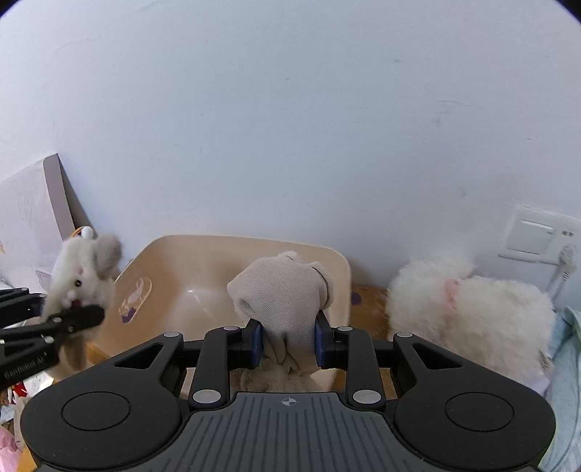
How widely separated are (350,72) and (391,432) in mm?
299

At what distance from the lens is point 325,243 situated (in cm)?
37.5

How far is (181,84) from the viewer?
0.857 ft

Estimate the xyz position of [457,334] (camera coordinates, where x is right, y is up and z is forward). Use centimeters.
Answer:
(20.3, -9.6, 25.3)

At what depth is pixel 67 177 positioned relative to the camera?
0.416 m

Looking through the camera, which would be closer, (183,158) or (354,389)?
(354,389)

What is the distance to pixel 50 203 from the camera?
389mm

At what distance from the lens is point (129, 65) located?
243 mm

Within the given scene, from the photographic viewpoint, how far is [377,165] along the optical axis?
291mm

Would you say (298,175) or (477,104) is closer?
(477,104)

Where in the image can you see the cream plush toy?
[86, 269]

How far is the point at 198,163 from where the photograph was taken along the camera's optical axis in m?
0.337

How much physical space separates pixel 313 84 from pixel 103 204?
43.1cm

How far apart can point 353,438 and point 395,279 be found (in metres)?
0.329

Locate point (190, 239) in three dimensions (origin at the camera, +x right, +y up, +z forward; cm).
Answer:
(-13.1, 1.7, 37.9)

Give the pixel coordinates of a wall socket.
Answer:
[537,235]

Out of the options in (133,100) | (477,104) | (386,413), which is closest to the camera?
(386,413)

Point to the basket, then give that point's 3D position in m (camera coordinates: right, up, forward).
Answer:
[174,261], at (-0.168, -0.016, 0.405)

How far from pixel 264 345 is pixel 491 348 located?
0.260 metres

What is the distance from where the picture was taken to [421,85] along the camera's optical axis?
0.705ft

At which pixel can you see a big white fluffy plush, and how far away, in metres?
(471,312), 0.238 metres
